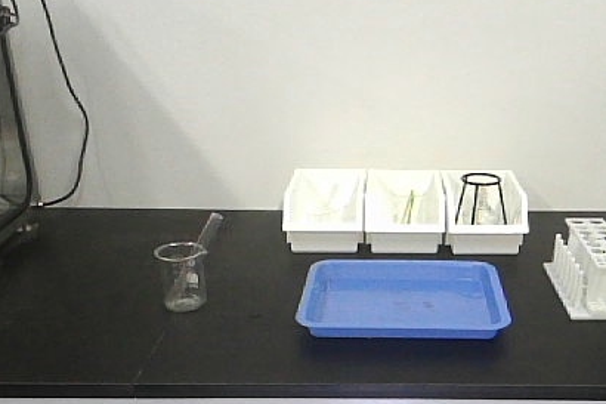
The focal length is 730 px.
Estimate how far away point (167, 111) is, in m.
1.59
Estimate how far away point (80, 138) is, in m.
1.63
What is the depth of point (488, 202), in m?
1.53
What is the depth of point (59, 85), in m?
1.57
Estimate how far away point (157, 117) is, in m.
1.60
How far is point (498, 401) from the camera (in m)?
1.02
